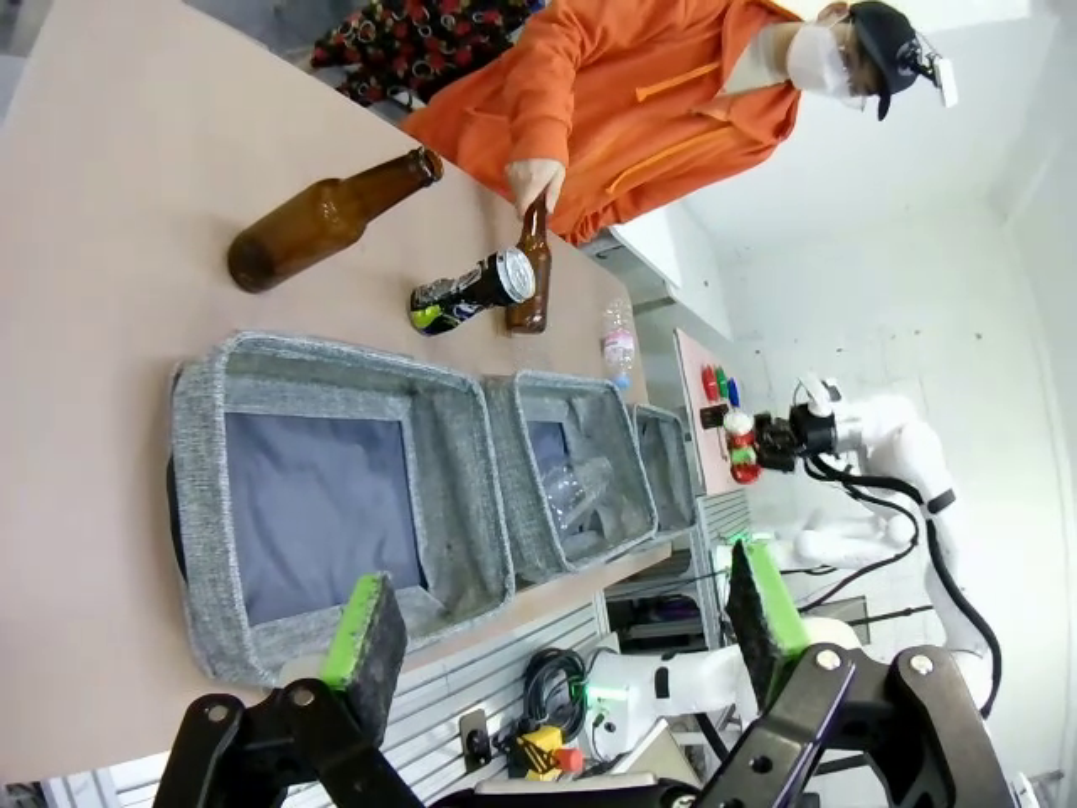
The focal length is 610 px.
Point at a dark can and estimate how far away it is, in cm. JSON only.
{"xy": [502, 278], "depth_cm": 56.7}
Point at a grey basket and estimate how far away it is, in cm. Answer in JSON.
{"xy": [263, 374], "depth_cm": 42.8}
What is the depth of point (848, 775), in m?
2.856
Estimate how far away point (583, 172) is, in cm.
89.4
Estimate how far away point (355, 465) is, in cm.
50.7
